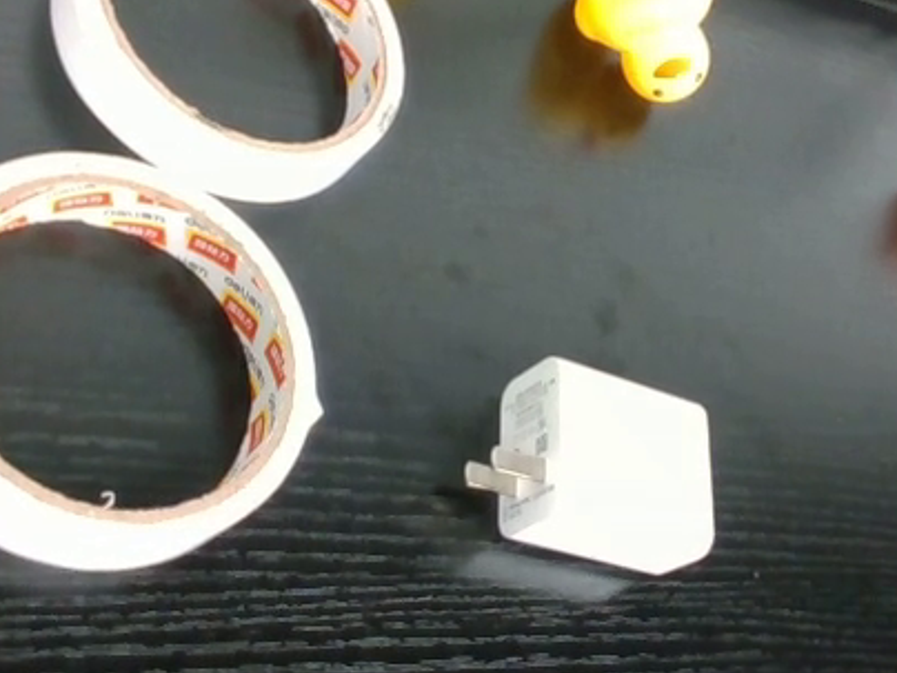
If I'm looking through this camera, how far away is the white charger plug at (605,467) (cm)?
35.3 centimetres.
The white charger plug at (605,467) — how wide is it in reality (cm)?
6.2 centimetres.
